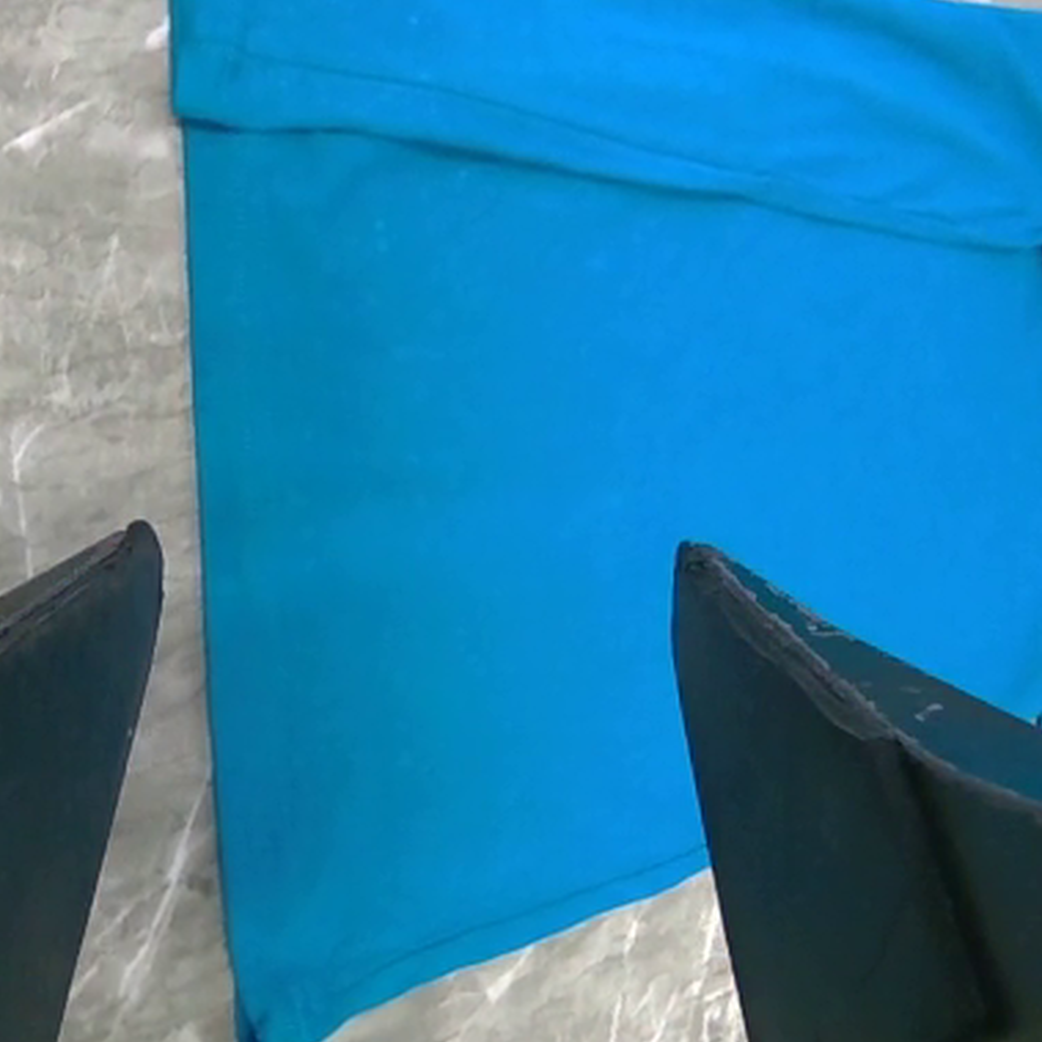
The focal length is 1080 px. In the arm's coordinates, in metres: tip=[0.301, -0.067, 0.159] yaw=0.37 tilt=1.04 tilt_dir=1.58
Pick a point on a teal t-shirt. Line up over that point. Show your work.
Teal t-shirt: pixel (628, 232)
Where the gripper would land: (142, 526)
Gap right in the image: about 0.154 m
Gap up in the image: about 0.095 m
Image right, in the arm's axes = (cos(yaw), sin(yaw)) = (cos(0.37), sin(0.37)) = (0.932, 0.362)
Image up, in the arm's axes = (-sin(yaw), cos(yaw)) = (-0.362, 0.932)
Move = gap right * image right + gap up * image up = 0.154 * (0.932, 0.362) + 0.095 * (-0.362, 0.932) = (0.109, 0.144) m
Target = tip + move = (0.301, -0.067) + (0.109, 0.144) = (0.410, 0.077) m
Length of the move = sqrt(0.109^2 + 0.144^2) = 0.181 m
Lined up already (within 0.02 m)? 0.181 >= 0.02, so no
